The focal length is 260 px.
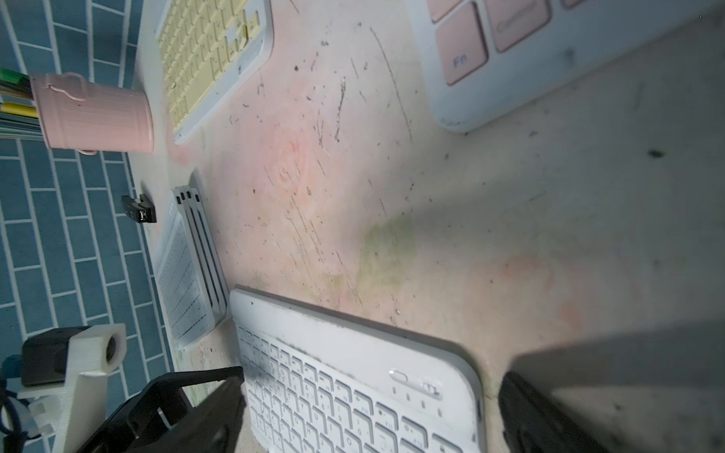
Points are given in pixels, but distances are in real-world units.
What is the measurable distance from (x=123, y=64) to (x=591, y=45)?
690 millimetres

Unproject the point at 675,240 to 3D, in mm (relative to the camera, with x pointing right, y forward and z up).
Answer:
(77, 63, -3)

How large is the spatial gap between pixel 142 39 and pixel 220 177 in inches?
12.40

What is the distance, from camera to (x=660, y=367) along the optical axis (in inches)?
2.63

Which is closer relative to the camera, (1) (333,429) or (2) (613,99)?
(2) (613,99)

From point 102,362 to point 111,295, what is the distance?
61.4 cm

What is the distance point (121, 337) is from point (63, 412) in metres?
0.047

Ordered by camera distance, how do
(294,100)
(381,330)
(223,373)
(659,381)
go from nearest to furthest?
1. (659,381)
2. (381,330)
3. (294,100)
4. (223,373)

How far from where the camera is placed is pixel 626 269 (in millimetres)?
70

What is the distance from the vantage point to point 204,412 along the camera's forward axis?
75 millimetres

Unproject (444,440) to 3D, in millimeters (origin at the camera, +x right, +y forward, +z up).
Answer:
(36, 110, -87)

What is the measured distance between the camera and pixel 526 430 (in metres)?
0.076

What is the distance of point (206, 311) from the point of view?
10.78 inches

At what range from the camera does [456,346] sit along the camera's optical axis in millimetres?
106

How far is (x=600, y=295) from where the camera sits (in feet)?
0.242

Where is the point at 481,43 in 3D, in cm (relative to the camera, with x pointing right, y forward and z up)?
(3.8, 8.6, 5.5)

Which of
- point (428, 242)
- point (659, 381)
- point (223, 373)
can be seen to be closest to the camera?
point (659, 381)

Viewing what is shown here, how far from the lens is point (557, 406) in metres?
0.084

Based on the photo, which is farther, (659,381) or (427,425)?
(427,425)

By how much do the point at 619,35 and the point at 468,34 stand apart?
0.040 m

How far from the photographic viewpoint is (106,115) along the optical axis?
38.7cm

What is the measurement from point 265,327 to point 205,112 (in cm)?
19.3
